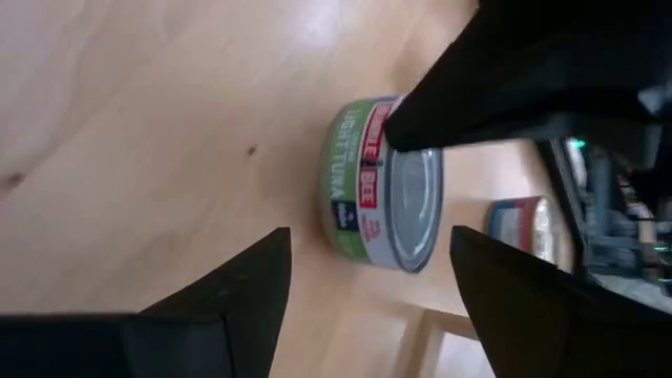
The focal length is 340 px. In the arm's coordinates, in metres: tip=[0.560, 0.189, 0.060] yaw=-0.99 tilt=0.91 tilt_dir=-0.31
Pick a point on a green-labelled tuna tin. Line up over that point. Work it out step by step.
Green-labelled tuna tin: pixel (381, 195)
Spot straight below the gripper: (269, 245)
Gap right in the picture ≈ 0.024 m
Gap up in the picture ≈ 0.020 m
Picture right, in the arm's axes = (cos(yaw), sin(yaw)) = (cos(-0.99), sin(-0.99)) = (0.549, -0.836)
Picture up, in the arm's axes = (-sin(yaw), cos(yaw)) = (0.836, 0.549)
Move = gap right × picture right + gap up × picture up = 0.024 × (0.549, -0.836) + 0.020 × (0.836, 0.549) = (0.030, -0.009) m
Goal = tip + move = (0.560, 0.189) + (0.030, -0.009) = (0.590, 0.180) m
Length of the move = √(0.030² + (-0.009)²) = 0.031 m
Already lined up (within 0.02 m)? 0.031 ≥ 0.02, so no
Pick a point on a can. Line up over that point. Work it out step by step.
Can: pixel (521, 225)
Spot straight below the gripper: (269, 245)
Gap right in the picture ≈ 0.234 m
Gap up in the picture ≈ 0.016 m
Picture right, in the arm's axes = (cos(yaw), sin(yaw)) = (cos(-0.99), sin(-0.99)) = (0.549, -0.836)
Picture up, in the arm's axes = (-sin(yaw), cos(yaw)) = (0.836, 0.549)
Move = gap right × picture right + gap up × picture up = 0.234 × (0.549, -0.836) + 0.016 × (0.836, 0.549) = (0.142, -0.187) m
Goal = tip + move = (0.560, 0.189) + (0.142, -0.187) = (0.702, 0.002) m
Length of the move = √(0.142² + (-0.187)²) = 0.235 m
Already lined up (within 0.02 m)? 0.235 ≥ 0.02, so no
